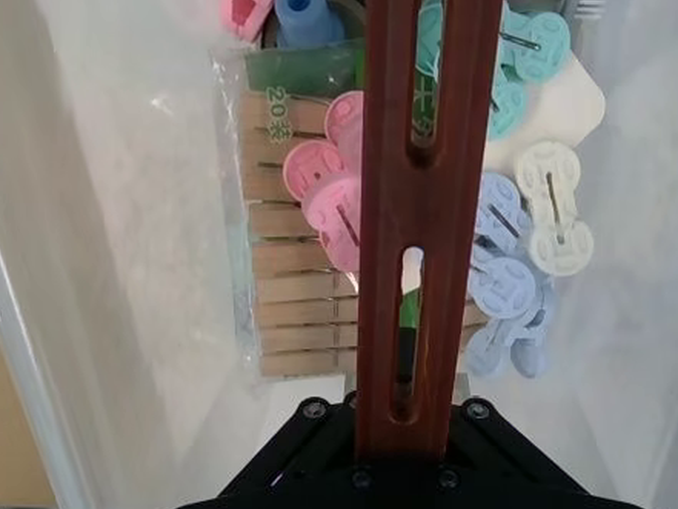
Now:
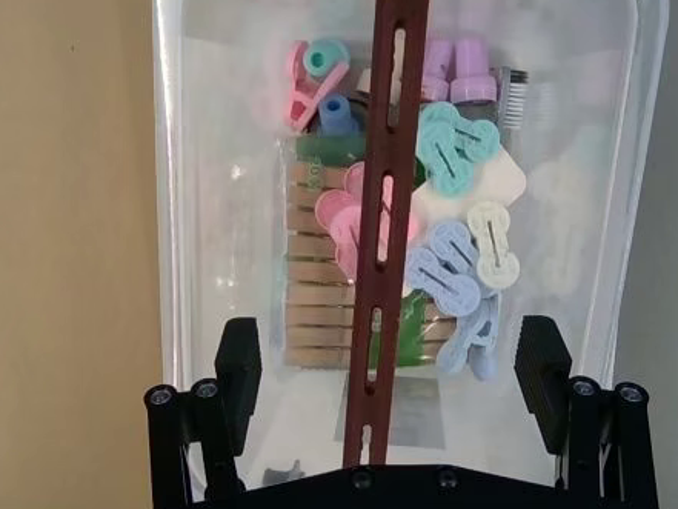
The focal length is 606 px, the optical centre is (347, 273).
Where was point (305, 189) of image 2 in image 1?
[266, 138]
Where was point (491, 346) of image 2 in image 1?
[541, 337]
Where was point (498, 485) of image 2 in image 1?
on the gripper
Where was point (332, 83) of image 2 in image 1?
out of view
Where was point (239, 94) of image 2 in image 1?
out of view
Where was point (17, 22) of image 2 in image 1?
out of view
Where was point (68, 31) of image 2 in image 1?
out of view
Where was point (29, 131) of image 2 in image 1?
out of view
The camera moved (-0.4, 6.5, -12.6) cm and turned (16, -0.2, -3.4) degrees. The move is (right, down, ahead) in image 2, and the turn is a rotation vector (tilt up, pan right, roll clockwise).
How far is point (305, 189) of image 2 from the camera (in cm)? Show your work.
Same point in image 1: (266, 138)
Lens distortion: small
Corrected for the turn = (266, 138) rotated by (-16, 0.2, 3.4) degrees = (273, 305)
Shift in y = 305 - 189 = 116 px
Pixels from centre = 305 - 273 = 32 px
Depth = (focal length · move down - pixels from centre · move ahead) / shift = (606 · 6.5 - 32 · (-12.6)) / 116 = (3939 - (-403.2)) / 116 = 4342.2 / 116 = 37.4 cm
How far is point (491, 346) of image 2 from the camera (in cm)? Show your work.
Same point in image 1: (541, 337)
Lens distortion: small
Corrected for the turn = (541, 337) rotated by (-16, 0.2, 3.4) degrees = (548, 531)
Shift in y = 531 - 346 = 185 px
Pixels from centre = 531 - 273 = 258 px
Depth = (focal length · move down - pixels from centre · move ahead) / shift = (606 · 6.5 - 258 · (-12.6)) / 185 = (3939 - (-3250.8)) / 185 = 7189.8 / 185 = 38.9 cm
